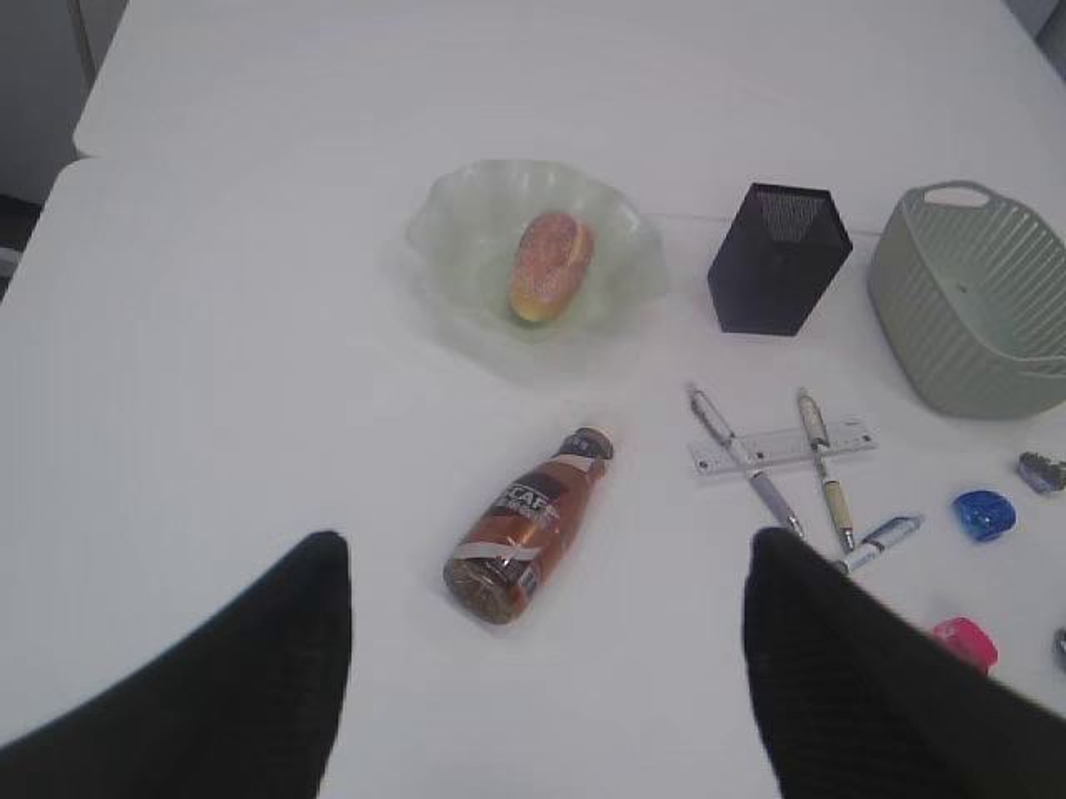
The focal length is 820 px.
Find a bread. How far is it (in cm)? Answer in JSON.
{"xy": [553, 257], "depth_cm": 66.1}
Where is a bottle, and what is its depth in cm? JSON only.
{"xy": [512, 550], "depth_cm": 49.7}
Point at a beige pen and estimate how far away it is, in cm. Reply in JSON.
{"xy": [808, 408], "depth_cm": 68.4}
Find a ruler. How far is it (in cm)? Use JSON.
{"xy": [775, 448], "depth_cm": 65.5}
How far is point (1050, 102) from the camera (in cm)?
110.0
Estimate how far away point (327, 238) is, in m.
0.710
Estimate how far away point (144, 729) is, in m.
0.071
